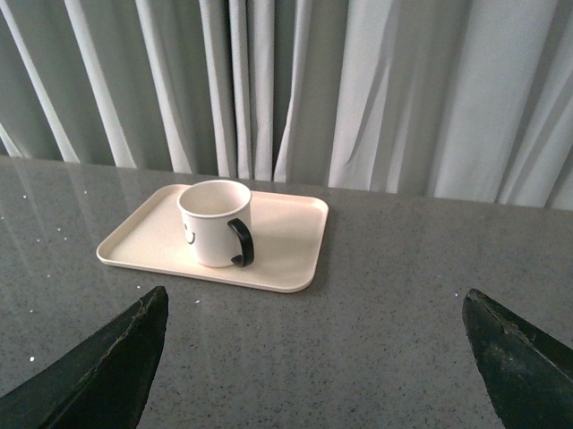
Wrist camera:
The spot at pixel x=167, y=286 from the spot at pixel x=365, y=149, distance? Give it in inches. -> 15.0 inches
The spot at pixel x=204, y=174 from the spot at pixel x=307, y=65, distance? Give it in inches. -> 12.3 inches
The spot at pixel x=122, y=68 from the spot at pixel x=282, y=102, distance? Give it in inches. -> 12.2 inches
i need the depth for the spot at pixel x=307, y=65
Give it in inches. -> 22.3 inches
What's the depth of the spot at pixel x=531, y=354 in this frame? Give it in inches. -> 2.9 inches
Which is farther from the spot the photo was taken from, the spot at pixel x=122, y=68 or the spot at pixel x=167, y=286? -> the spot at pixel x=122, y=68
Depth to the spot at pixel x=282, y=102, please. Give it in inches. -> 24.1 inches
